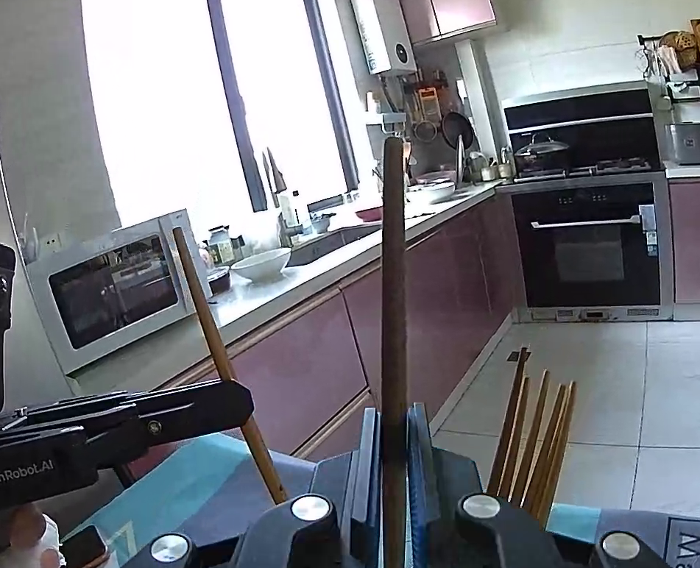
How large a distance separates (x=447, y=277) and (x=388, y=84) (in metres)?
1.32

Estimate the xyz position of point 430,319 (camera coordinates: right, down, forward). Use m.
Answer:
(0.292, 0.130, 1.632)

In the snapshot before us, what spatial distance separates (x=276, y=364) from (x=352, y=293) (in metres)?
0.34

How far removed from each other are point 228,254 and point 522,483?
57.51 inches

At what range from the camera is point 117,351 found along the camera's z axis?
2.954ft

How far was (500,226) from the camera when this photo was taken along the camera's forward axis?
226.1 cm

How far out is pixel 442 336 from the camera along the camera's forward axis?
1.71 meters

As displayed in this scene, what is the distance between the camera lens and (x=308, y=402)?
1081 millimetres

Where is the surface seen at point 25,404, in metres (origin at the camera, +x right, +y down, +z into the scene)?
(-0.455, 0.155, 0.492)

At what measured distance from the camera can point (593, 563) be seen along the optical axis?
0.06 meters

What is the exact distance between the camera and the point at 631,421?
4.380ft

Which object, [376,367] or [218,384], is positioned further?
[376,367]

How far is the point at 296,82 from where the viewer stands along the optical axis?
2137mm

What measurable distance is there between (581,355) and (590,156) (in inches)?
43.53

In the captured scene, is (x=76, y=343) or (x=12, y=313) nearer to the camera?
(x=12, y=313)

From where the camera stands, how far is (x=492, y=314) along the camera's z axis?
7.146ft

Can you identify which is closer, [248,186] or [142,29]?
[142,29]

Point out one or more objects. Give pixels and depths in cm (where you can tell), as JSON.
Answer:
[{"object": "dark brown chopstick", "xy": [391, 302]}, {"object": "phone", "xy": [82, 547], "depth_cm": 40.3}, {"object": "microwave", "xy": [115, 288], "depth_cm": 88.2}]
